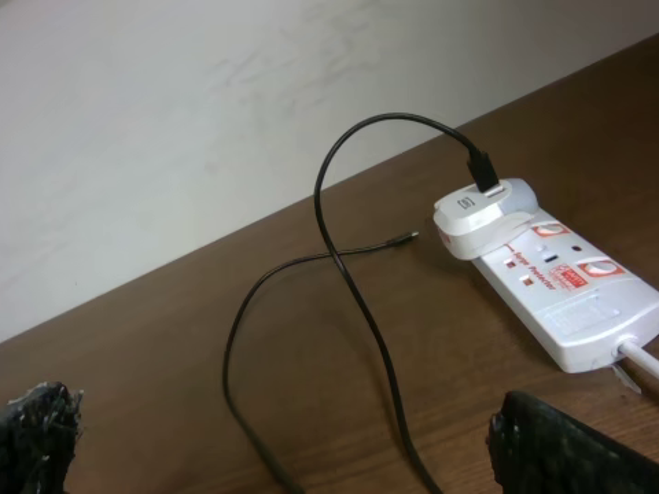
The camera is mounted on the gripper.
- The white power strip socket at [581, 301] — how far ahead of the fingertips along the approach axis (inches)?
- 6.0 inches.
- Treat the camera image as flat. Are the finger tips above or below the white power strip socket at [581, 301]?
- Below.
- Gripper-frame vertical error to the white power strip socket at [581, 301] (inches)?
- Down: 2.6 inches.
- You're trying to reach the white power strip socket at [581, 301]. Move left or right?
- Right.
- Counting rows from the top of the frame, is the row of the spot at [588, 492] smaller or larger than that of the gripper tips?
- Larger.
